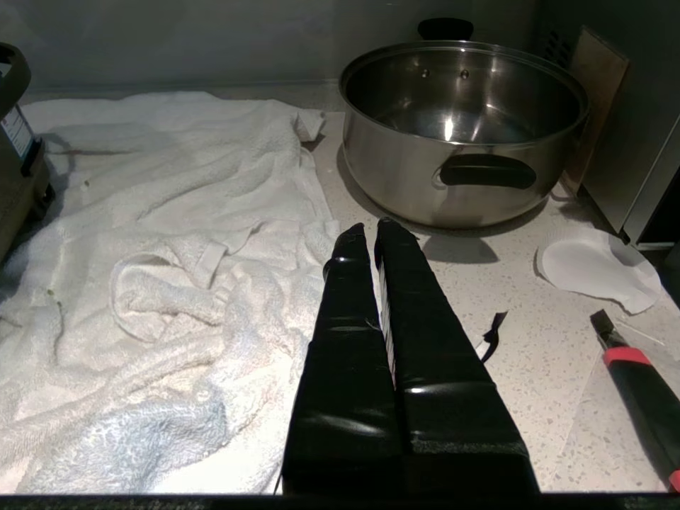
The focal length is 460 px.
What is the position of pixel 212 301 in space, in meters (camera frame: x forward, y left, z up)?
(0.379, 0.105, -0.039)

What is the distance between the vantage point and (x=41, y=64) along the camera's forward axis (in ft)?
2.117

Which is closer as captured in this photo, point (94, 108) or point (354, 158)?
point (354, 158)

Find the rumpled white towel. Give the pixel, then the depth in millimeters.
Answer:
(170, 234), 457 millimeters

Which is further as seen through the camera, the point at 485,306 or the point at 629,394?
the point at 485,306

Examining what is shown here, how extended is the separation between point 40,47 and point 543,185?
676 mm

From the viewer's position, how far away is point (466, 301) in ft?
1.350

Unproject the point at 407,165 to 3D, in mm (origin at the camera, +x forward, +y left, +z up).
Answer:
(423, -63, 82)

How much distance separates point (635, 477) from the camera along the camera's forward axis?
0.303 metres

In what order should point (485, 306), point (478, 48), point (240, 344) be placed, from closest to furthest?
1. point (240, 344)
2. point (485, 306)
3. point (478, 48)

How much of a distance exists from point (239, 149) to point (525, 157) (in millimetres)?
326

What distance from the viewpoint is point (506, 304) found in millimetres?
409

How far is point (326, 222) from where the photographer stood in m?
0.468

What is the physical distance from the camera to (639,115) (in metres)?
0.406

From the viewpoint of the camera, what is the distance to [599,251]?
1.490 ft

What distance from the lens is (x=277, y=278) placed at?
0.397 metres

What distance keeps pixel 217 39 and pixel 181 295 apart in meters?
0.420

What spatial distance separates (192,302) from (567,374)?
0.308 m
